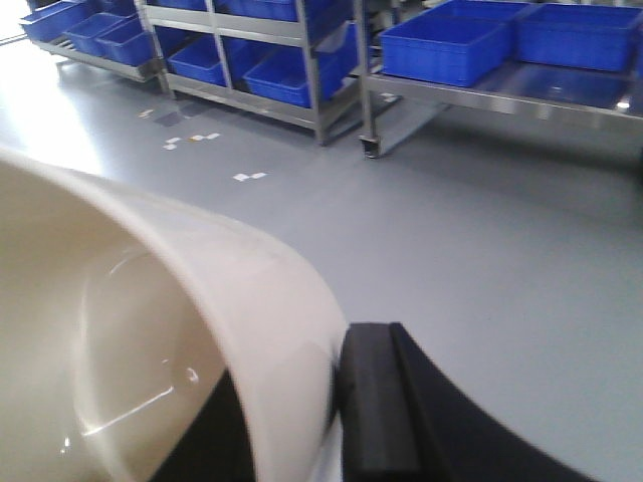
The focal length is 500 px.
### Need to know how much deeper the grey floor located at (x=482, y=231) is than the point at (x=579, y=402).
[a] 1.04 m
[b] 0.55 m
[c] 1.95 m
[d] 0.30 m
b

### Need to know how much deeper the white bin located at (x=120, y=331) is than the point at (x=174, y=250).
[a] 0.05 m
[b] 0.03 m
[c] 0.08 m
c

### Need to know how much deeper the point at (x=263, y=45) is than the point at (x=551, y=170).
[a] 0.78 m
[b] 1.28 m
a

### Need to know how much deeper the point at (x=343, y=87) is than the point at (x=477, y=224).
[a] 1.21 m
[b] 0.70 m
b

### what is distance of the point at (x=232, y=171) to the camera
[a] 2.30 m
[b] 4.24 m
a

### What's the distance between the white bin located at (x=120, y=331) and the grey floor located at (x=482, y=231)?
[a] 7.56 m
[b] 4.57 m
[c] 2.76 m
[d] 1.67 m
d

